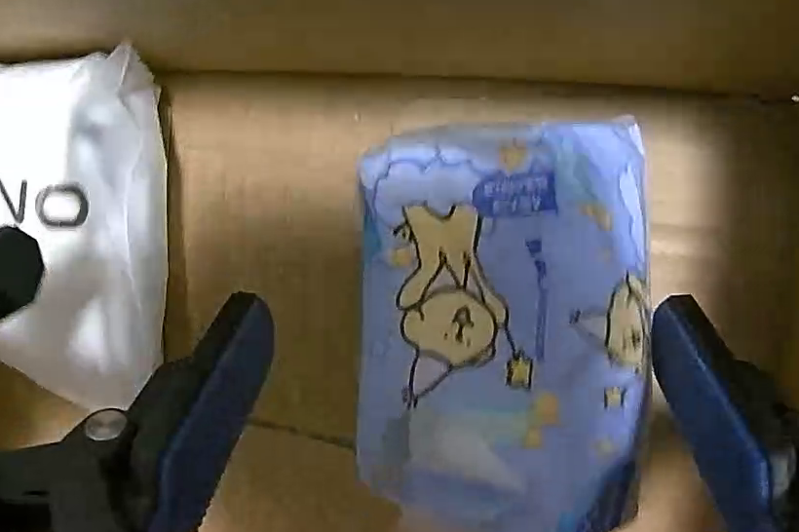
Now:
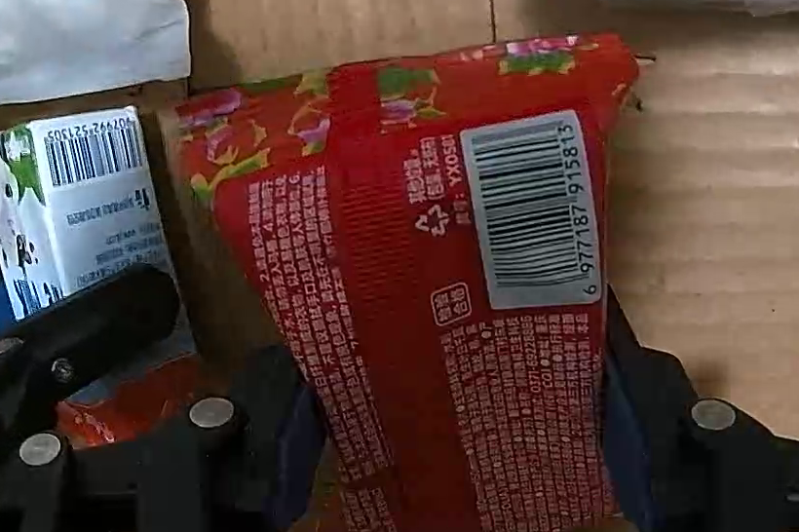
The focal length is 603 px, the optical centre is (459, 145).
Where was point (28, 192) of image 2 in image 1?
hidden
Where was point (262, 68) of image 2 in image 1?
hidden
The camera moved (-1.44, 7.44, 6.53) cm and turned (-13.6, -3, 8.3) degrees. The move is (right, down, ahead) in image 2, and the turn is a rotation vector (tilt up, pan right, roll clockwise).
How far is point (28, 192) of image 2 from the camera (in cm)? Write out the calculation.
Same point in image 1: hidden, so can't triangulate
Depth ≈ 11.5 cm
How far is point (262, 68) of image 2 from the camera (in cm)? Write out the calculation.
Same point in image 1: hidden, so can't triangulate
Depth ≈ 14.0 cm
